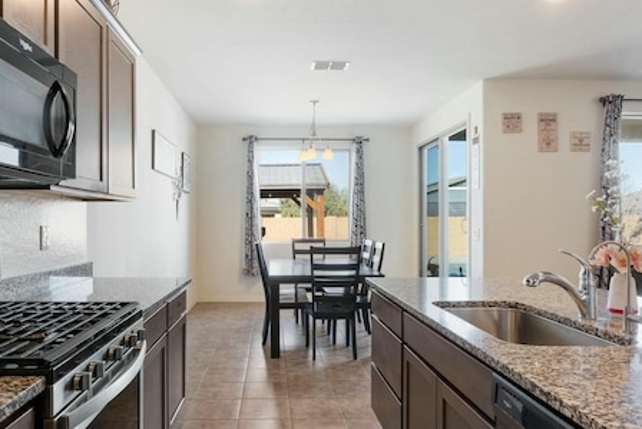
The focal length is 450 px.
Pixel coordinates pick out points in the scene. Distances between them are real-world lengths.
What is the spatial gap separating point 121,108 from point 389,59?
2519 millimetres

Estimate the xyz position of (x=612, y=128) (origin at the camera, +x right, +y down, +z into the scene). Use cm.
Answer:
(284, -84, 473)

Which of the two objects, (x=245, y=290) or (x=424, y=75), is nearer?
(x=424, y=75)

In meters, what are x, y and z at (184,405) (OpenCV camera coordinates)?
(-0.79, 1.10, 2.51)

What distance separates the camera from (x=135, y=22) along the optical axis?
3060mm

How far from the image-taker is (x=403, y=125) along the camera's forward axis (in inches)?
266

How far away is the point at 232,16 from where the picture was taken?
9.87ft

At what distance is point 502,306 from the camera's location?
6.57 feet

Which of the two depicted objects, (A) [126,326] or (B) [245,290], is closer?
(A) [126,326]

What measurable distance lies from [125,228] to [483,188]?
341 cm

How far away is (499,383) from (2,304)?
167 cm

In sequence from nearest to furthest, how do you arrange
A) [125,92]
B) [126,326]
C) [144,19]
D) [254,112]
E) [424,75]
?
1. [126,326]
2. [125,92]
3. [144,19]
4. [424,75]
5. [254,112]

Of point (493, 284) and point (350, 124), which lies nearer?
point (493, 284)

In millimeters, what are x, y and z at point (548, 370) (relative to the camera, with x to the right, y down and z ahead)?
(514, 358, 1079)

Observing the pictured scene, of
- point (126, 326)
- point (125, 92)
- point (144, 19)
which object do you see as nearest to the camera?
point (126, 326)

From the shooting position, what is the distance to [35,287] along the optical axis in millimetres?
1882

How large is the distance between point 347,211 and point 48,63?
5.59 metres

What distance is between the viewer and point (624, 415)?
84cm

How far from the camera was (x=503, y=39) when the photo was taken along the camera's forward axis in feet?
11.9

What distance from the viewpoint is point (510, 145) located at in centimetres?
466

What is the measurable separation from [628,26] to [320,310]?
10.3 ft

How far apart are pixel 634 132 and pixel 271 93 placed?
12.6 feet

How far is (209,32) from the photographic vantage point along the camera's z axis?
326 cm
